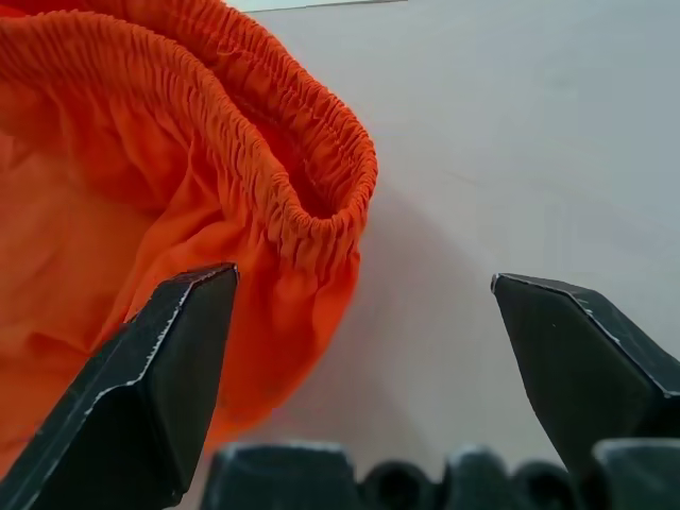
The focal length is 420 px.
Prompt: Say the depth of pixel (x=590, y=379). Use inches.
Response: It's 2.7 inches away.

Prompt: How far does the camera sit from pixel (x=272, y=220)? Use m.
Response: Estimated at 0.119 metres.

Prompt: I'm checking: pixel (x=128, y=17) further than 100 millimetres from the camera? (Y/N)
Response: Y

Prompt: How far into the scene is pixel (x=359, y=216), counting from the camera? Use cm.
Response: Roughly 11.8 centimetres from the viewpoint.

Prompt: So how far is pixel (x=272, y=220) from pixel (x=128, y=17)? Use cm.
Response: 9.8 centimetres

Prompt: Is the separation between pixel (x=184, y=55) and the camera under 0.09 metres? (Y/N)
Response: N

